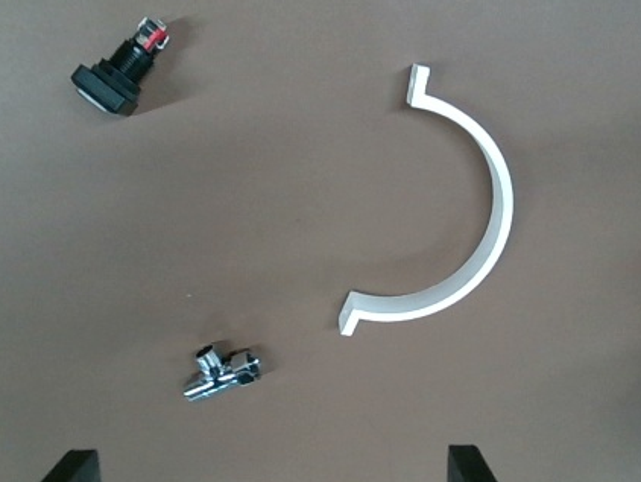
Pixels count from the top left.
Q: Estimate the camera's range to the spot at pixel (620, 5).
A: 37.0cm
Q: Distance from the spot at pixel (5, 104) to the white curved strip at (502, 204)?
A: 33.9cm
Q: the depth at the white curved strip at (502, 204)?
A: 39.8cm
